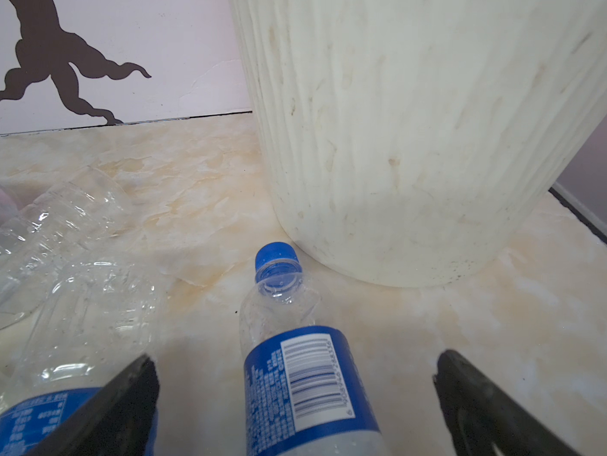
How far is the bin located at (x=408, y=114) to the blue-labelled bottle located at (x=310, y=387)?
Answer: 117 mm
camera to the blue-labelled bottle located at (x=310, y=387) distance pls
Answer: 128 mm
Could you estimate how far the bin located at (x=408, y=114) is from the camera?
Answer: 122 mm
I'd like to know the distance between the spot at pixel (x=191, y=212) and the spot at pixel (x=55, y=447).
Answer: 235 mm
Which is further off, the spot at pixel (x=55, y=447) or the spot at pixel (x=191, y=212)?
Answer: the spot at pixel (x=191, y=212)
I'm trying to figure out if the spot at pixel (x=154, y=12) or the spot at pixel (x=255, y=349) is closer to the camera. Which?
Answer: the spot at pixel (x=255, y=349)
Guess how far the spot at pixel (x=593, y=421) is from the lens.
Answer: 165 mm
